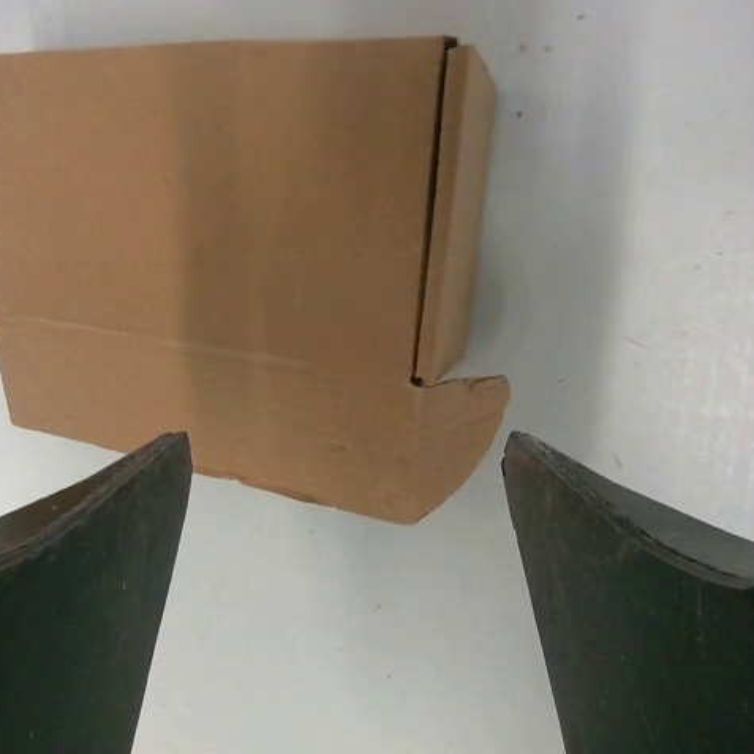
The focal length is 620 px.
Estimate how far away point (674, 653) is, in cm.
7.2
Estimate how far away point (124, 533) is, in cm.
10.8
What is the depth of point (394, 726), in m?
0.279
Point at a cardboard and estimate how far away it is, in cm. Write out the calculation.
Position in the image: (228, 231)
Edges: (227, 43), (248, 482)
Size in the image = √((248 - 227)² + (482 - 43)²) = 440 px
Actual size ≈ 14.1 cm
Distance = focal length · actual size / size in the image = 620 · 14.1 / 440 = 19.9 cm
